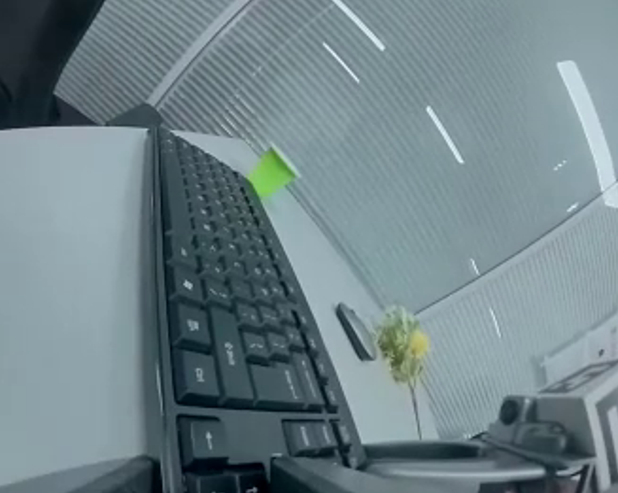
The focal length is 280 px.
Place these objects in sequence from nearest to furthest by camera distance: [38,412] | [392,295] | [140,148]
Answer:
[38,412] < [140,148] < [392,295]

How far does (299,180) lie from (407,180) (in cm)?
30.7

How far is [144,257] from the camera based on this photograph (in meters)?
0.147

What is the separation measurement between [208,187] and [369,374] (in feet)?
1.188

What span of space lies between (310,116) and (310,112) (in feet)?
0.034

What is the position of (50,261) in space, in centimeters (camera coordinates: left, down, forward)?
(11.2, 0.0, 9.3)

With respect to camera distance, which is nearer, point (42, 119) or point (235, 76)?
point (42, 119)

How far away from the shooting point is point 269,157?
45.8 centimetres

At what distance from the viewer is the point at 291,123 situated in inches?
32.51

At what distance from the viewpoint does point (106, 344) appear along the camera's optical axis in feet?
0.306

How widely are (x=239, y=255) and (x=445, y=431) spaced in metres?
1.520

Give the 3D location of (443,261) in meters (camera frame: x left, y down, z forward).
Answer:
(-0.428, 0.034, 0.942)

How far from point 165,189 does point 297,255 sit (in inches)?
12.60

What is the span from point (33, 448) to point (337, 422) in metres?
0.132

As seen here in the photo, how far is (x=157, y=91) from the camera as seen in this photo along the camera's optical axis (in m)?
0.758

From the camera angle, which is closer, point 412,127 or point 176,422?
point 176,422

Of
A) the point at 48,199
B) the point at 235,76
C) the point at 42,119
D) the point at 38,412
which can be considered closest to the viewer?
the point at 38,412

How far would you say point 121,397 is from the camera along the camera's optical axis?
84 mm

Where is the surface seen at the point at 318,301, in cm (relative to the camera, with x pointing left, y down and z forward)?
(-1.5, 7.6, 41.0)

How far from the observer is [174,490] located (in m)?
0.061

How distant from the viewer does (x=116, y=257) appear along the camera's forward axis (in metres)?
0.131

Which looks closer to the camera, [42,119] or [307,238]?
[42,119]

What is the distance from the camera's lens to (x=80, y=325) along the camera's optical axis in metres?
0.088
